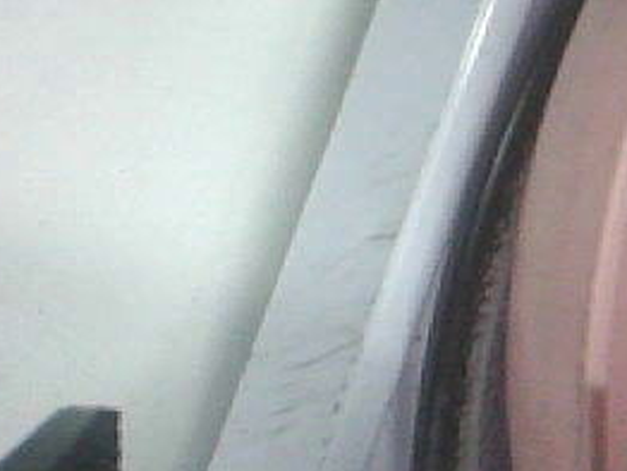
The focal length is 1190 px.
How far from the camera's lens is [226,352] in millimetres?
215

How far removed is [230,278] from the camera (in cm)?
21.3

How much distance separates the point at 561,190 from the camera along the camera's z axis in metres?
0.148

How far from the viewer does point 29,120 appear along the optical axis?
18.9cm

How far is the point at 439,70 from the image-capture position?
0.173 meters

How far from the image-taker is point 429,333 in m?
0.174

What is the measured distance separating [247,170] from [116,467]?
0.097 m

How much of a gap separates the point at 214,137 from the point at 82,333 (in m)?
0.039

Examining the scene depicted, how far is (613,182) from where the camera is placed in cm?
13.7

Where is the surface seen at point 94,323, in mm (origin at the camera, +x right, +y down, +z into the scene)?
(-36, 15, 202)

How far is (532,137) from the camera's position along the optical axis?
17.5 cm

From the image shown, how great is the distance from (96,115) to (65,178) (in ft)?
0.037

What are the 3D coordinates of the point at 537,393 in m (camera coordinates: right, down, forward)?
(0.029, 0.020, 0.153)

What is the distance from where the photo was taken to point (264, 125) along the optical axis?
0.210 meters

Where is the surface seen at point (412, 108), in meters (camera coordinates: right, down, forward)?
(0.015, -0.019, 0.175)
